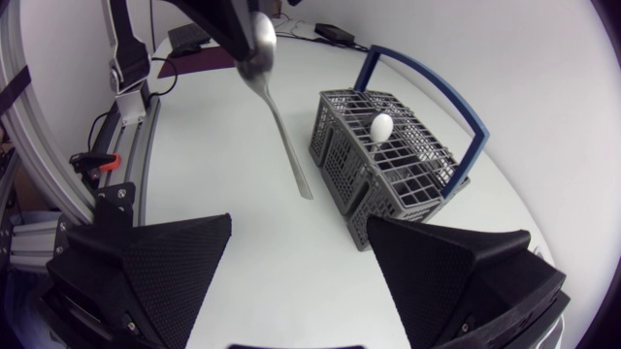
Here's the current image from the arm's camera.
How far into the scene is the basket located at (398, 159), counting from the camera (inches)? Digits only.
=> 9.4
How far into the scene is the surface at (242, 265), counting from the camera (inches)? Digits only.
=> 9.6
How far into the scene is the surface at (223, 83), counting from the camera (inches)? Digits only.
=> 21.2
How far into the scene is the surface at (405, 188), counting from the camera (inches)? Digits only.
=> 8.4
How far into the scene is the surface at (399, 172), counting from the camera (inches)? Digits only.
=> 8.9
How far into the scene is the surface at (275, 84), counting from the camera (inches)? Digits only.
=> 22.2
